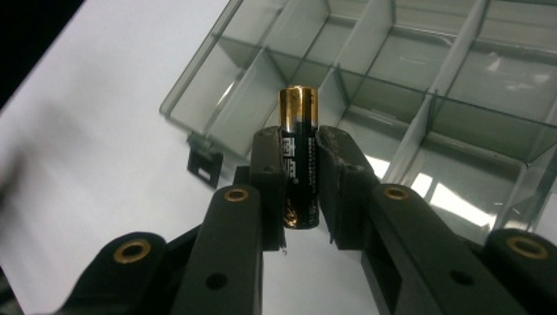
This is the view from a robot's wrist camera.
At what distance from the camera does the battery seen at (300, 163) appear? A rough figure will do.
~93 millimeters.
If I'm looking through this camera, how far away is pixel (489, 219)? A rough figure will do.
~133 millimeters.
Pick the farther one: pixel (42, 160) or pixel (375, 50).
Pixel (42, 160).
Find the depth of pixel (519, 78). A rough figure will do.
~147 millimeters.
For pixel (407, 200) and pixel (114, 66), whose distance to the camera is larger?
Pixel (114, 66).
